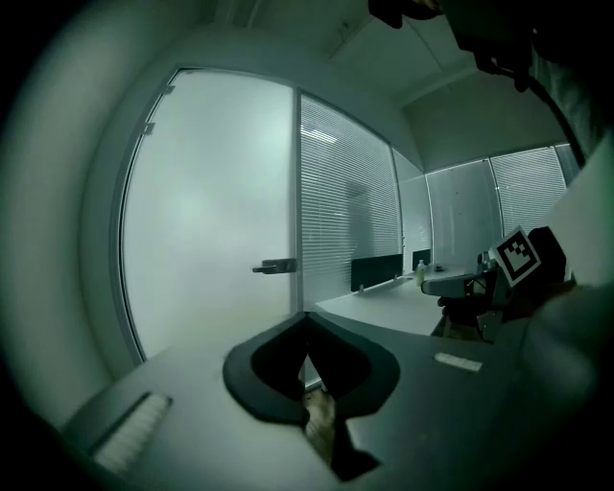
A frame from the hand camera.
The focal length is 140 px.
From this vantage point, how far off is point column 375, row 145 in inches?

49.5

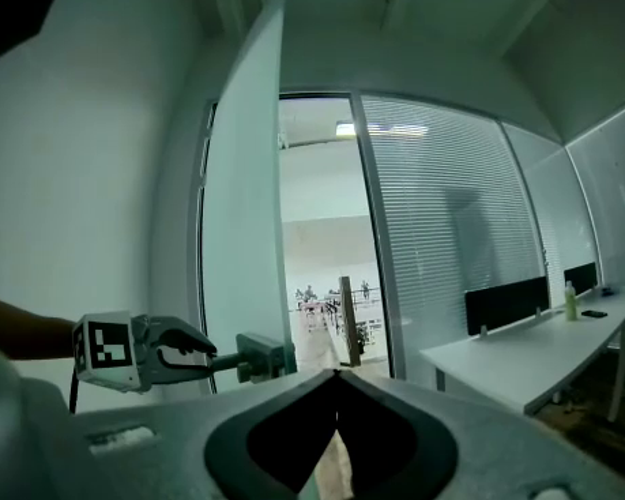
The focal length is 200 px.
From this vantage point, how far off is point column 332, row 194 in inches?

112.9

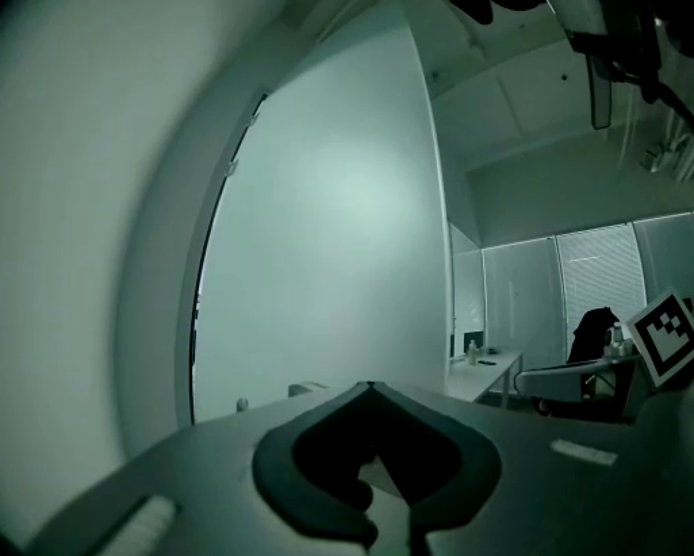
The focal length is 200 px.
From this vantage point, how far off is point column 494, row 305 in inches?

102.9

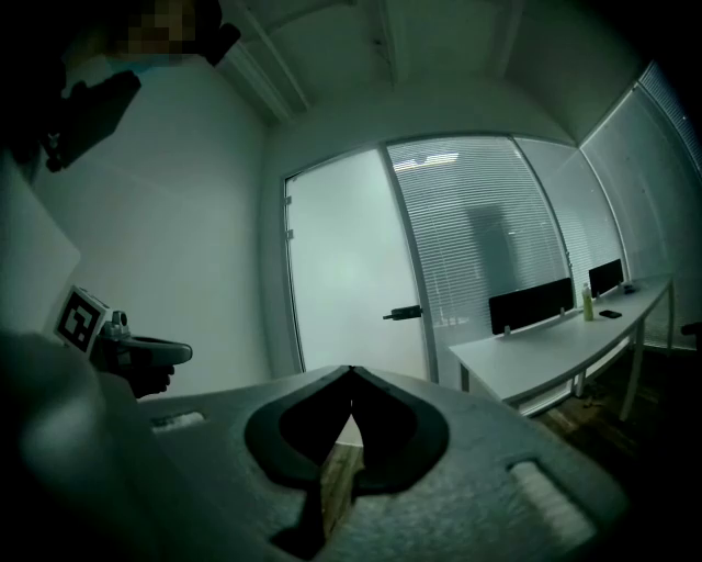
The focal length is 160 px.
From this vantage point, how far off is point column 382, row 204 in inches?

42.3

